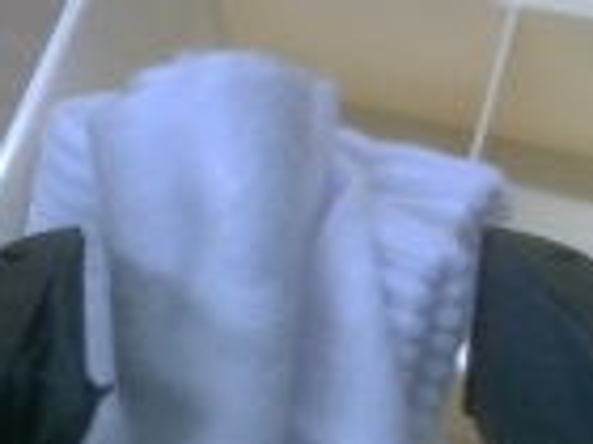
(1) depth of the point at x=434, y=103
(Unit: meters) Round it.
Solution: It's roughly 0.20 m from the lens.
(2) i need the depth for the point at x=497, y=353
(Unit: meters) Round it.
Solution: Looks like 0.10 m.
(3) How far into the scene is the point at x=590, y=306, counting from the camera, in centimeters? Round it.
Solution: Roughly 9 cm.
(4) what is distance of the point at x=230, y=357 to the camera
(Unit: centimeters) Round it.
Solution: About 9 cm.
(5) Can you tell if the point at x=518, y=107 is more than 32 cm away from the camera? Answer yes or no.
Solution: No.
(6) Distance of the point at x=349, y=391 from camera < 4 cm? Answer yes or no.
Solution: No.
